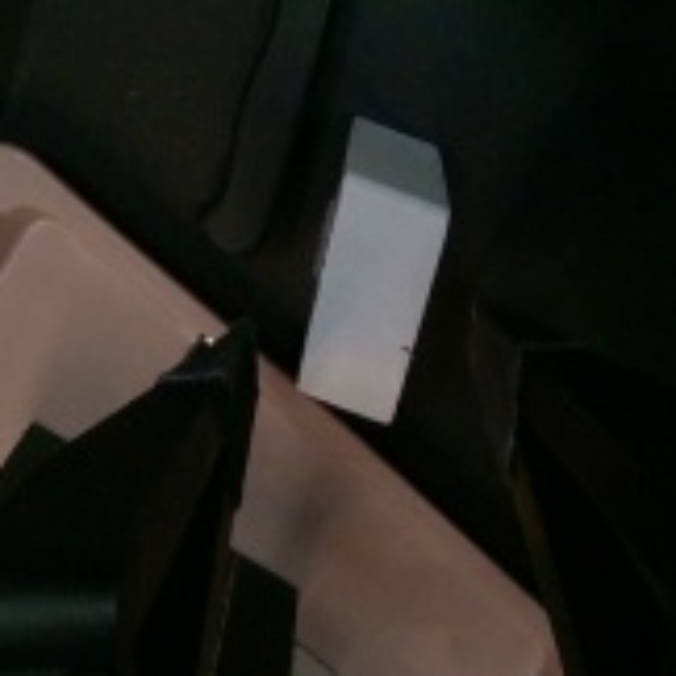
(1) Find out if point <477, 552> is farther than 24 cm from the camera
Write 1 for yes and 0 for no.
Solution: 0
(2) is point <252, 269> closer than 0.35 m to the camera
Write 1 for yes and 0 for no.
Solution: 1
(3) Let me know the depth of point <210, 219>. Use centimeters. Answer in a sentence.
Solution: The z-distance from the camera to point <210, 219> is 15.5 cm.
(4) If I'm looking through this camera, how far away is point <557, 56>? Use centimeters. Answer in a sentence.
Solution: Point <557, 56> appears at a camera distance of 14.0 cm.
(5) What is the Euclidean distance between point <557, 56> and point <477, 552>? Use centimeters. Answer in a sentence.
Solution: Point <477, 552> lies at a distance from point <557, 56> of about 9.9 cm.
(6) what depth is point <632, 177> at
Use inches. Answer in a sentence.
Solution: The range from the camera to point <632, 177> is 5.9 in.
